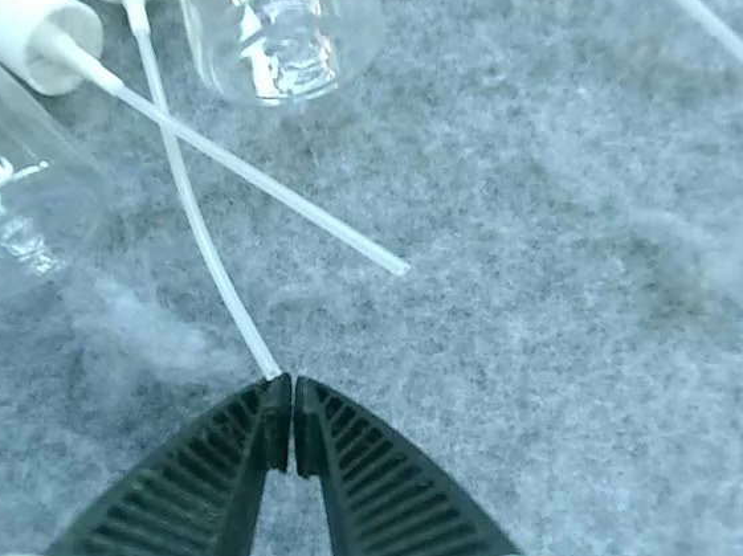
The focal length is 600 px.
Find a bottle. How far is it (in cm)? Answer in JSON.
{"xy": [280, 31], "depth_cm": 14.9}
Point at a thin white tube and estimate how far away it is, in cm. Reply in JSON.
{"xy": [237, 311], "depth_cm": 14.2}
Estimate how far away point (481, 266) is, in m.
0.143
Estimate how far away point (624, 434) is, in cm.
13.7
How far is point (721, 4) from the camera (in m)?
0.151
